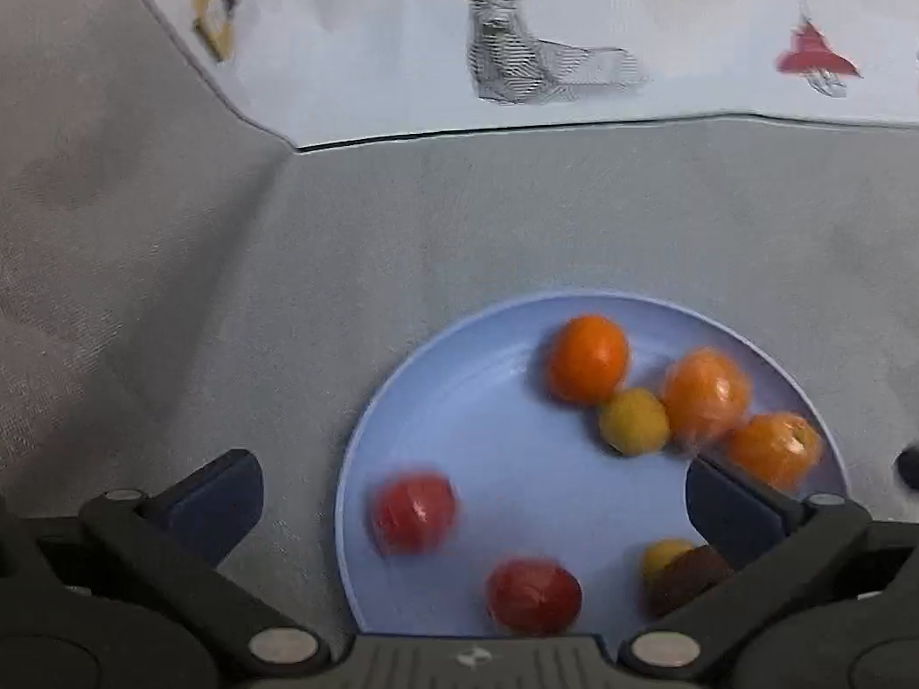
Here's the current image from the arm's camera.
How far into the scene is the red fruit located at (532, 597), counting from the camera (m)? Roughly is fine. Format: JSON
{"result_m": 0.20}
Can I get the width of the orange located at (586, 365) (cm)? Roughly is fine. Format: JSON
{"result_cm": 3}
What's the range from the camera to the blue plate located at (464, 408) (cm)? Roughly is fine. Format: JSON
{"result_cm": 26}
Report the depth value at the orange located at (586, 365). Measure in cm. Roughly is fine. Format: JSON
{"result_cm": 26}
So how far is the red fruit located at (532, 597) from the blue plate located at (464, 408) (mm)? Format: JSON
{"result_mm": 87}
